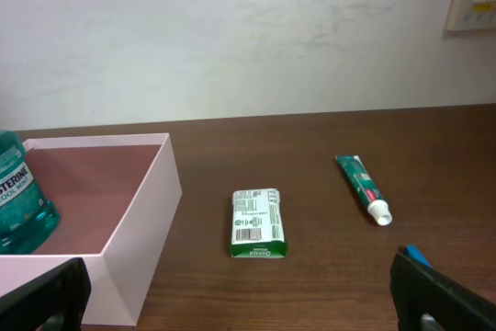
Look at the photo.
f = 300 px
Look at the green soap packet: is the teal toothpaste tube to its left or its right in the photo?
(A) right
(B) left
Answer:
(A) right
Is the green soap packet under 20 mm wide?
(A) Yes
(B) No
Answer:
(B) No
Should the green soap packet go down or up in the frame in order to reach the teal toothpaste tube?
(A) down
(B) up
Answer:
(B) up
